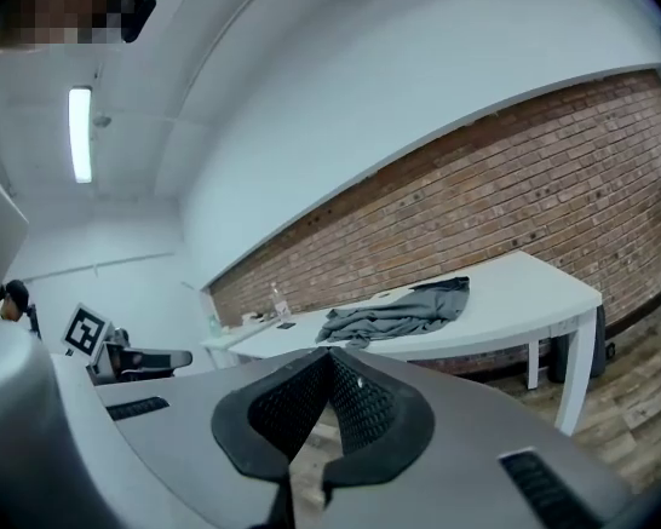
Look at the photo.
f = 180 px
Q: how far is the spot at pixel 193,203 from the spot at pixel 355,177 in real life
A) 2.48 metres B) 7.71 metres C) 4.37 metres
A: A) 2.48 metres
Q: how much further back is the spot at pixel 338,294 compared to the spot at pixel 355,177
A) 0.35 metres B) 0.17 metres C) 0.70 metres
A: A) 0.35 metres
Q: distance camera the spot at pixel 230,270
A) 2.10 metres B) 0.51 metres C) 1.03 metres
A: A) 2.10 metres
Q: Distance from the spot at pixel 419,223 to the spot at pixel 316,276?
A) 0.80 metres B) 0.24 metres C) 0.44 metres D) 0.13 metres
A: A) 0.80 metres
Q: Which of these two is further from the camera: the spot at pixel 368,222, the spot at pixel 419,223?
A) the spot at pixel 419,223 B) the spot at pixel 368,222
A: B) the spot at pixel 368,222
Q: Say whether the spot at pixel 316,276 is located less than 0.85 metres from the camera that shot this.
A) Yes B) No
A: B) No
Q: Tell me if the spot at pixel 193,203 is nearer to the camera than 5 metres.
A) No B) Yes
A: B) Yes
